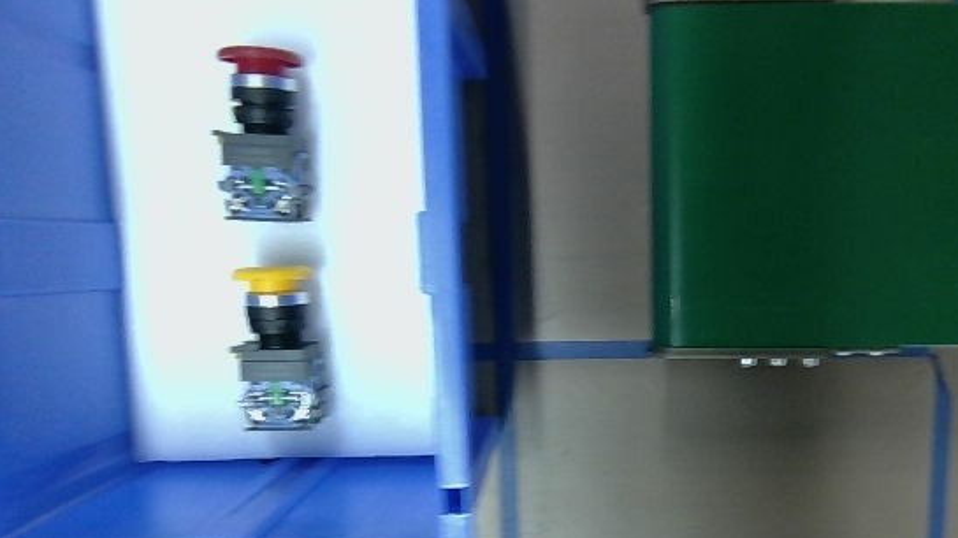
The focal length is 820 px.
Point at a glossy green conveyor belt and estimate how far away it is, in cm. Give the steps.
Position in the image: (886, 173)
Opposite edges: (886, 4), (886, 347)
Apparent span = 347 - 4 = 343 px
True span ~ 15.1 cm
Distance from the camera = focal length * true span / apparent span = 820 * 15.1 / 343 = 36.1 cm
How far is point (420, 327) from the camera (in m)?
0.411
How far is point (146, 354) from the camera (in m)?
0.413
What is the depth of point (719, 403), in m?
0.451
